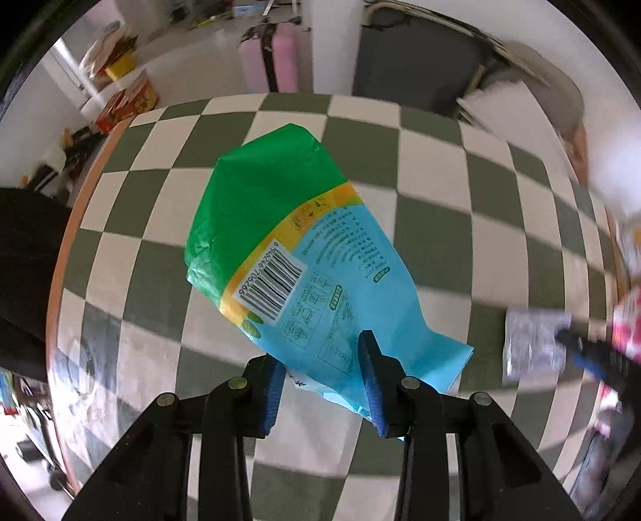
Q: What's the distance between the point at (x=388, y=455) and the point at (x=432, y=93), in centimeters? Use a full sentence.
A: In the real scene, the point at (x=388, y=455) and the point at (x=432, y=93) are separated by 97.4 centimeters, point to point.
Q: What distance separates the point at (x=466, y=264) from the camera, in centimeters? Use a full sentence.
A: The z-distance from the camera to the point at (x=466, y=264) is 19.4 centimeters.
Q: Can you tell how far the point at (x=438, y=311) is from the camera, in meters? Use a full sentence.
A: In this image, the depth of the point at (x=438, y=311) is roughly 0.185 meters.
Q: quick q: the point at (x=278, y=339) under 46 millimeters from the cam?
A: nope
